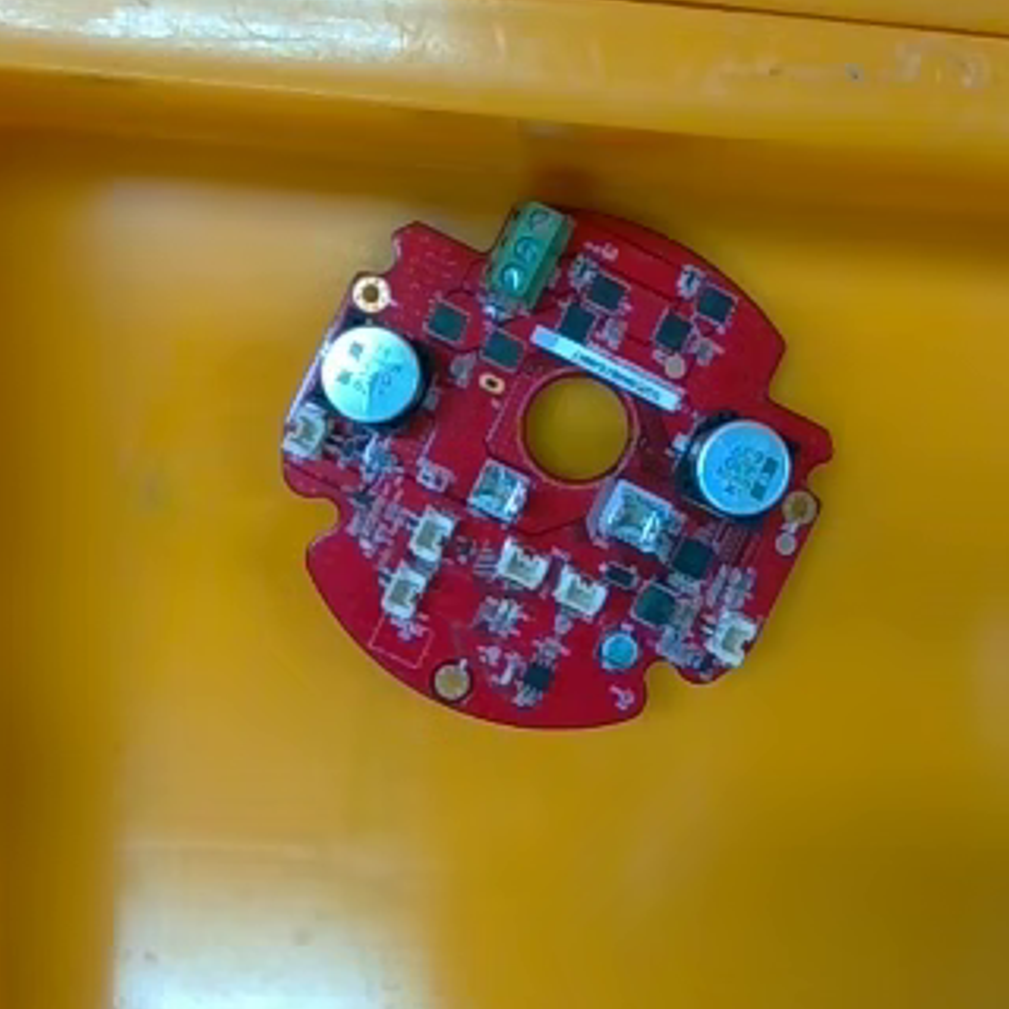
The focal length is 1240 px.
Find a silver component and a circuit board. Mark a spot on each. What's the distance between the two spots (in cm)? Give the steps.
Silver component: at (361, 370), depth ≈ 19.8 cm
Circuit board: at (446, 547), depth ≈ 21.7 cm
Gap in the image plane ≈ 3.1 cm
Depth gap = 21.7 − 19.8 = 1.9 cm
Total distance = √(gap in the image plane² + depth gap²) = √(3.1² + 1.9²) = 3.6 cm
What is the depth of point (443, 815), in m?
0.239
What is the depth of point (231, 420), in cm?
22.1
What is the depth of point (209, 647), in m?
0.230
